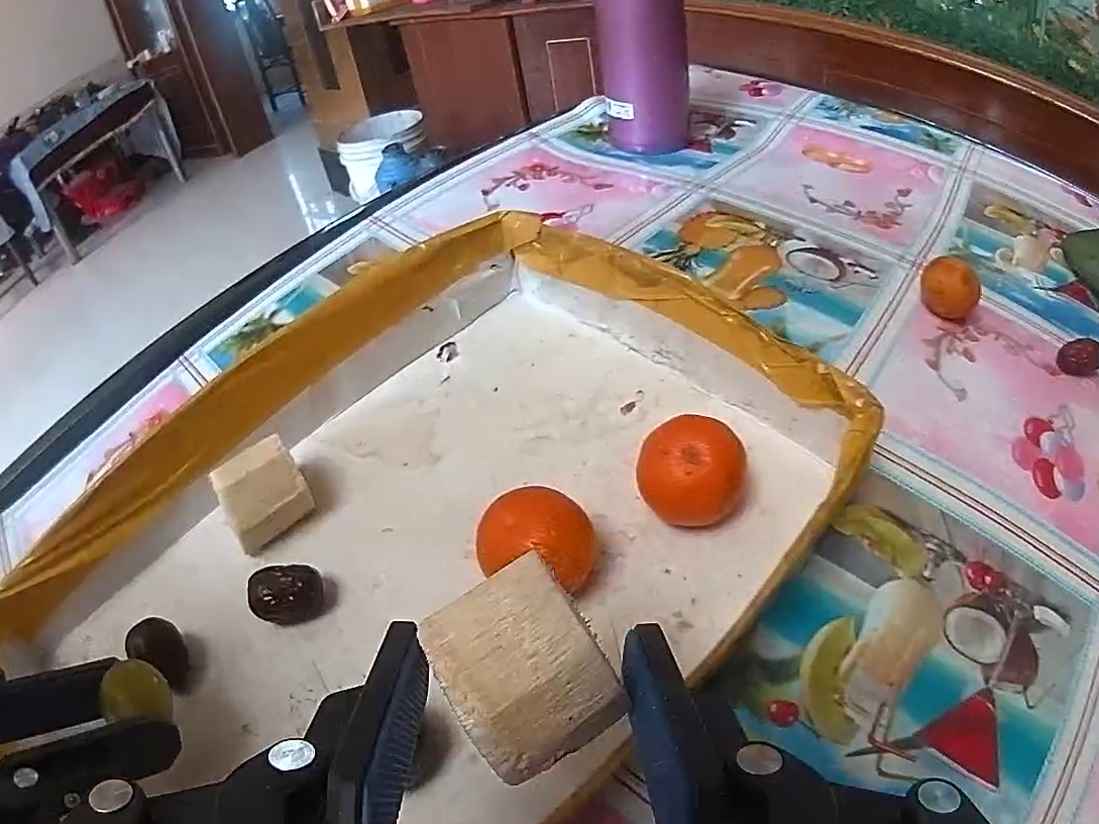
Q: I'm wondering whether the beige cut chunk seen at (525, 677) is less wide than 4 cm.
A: yes
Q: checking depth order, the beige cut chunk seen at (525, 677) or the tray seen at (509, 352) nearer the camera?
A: the beige cut chunk
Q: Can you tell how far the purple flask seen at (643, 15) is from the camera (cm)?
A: 31.7 cm
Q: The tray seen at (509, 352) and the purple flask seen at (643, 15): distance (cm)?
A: 26.8 cm
